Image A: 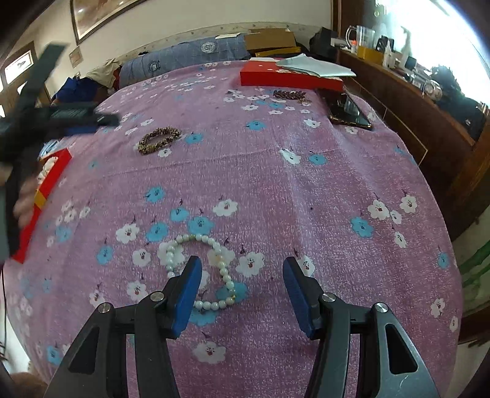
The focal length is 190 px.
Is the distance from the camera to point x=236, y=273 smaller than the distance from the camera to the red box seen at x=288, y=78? yes
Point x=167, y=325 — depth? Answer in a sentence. Point x=167, y=325 sits about 2.4 in away.
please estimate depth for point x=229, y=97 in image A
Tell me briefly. About 12.5 in from the camera.
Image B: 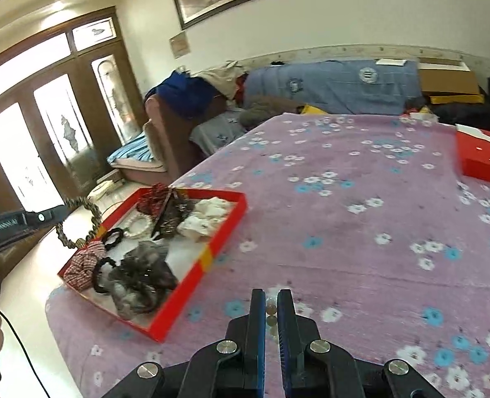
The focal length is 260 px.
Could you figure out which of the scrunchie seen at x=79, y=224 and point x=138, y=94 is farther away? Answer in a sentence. Point x=138, y=94 is further.
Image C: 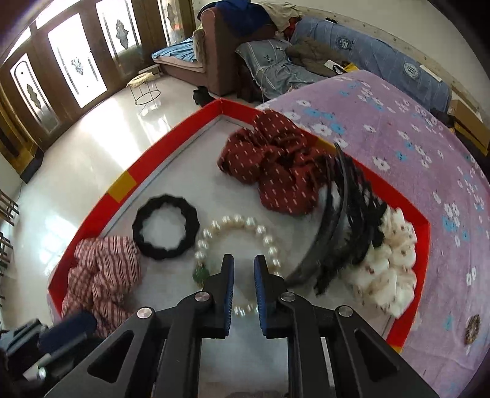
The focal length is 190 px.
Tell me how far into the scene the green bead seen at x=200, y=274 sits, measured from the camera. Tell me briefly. About 4.6 in from the camera.
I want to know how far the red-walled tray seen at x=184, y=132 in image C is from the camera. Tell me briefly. 6.7 in, roughly.
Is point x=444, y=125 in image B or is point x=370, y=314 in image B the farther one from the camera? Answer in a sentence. I think point x=444, y=125 in image B.
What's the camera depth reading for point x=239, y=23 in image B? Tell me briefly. Estimated at 79.5 in.
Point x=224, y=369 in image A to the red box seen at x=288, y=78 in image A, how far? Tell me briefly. approx 18.5 in
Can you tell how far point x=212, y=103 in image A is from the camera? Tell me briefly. Roughly 12.0 in from the viewpoint.
